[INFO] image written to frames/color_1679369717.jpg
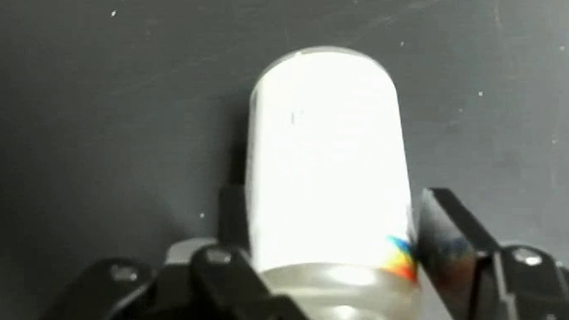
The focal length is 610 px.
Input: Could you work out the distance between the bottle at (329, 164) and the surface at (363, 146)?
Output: 12 mm
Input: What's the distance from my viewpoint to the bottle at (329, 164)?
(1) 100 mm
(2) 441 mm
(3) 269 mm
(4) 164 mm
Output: (4)
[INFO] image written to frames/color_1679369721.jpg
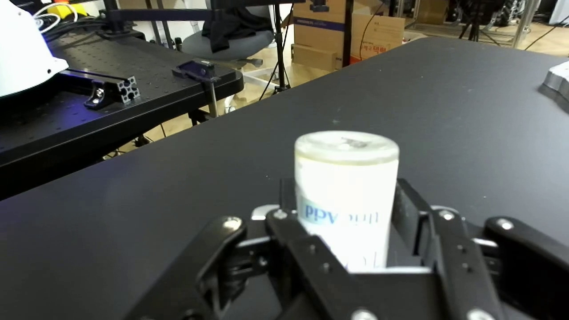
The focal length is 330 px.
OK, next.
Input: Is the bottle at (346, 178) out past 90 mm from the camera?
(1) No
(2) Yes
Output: (2)
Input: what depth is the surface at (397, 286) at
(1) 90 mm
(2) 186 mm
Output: (1)
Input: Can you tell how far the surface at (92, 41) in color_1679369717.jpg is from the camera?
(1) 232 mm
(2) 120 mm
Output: (1)
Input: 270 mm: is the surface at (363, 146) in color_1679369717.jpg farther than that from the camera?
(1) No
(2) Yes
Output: (1)
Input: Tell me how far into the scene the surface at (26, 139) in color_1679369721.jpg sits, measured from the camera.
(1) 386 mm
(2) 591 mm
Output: (1)
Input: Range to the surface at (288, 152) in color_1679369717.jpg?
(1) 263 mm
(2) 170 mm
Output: (2)
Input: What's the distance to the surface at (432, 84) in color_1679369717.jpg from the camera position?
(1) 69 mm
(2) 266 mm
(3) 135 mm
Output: (2)
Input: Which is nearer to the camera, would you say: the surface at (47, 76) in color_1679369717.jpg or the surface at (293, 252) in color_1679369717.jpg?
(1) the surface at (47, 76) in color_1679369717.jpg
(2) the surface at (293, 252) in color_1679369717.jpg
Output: (2)
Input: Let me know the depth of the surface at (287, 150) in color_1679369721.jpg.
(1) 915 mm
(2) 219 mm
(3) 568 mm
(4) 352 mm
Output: (4)
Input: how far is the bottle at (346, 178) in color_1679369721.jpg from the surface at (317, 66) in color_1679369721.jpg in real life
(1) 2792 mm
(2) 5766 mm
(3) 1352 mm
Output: (1)
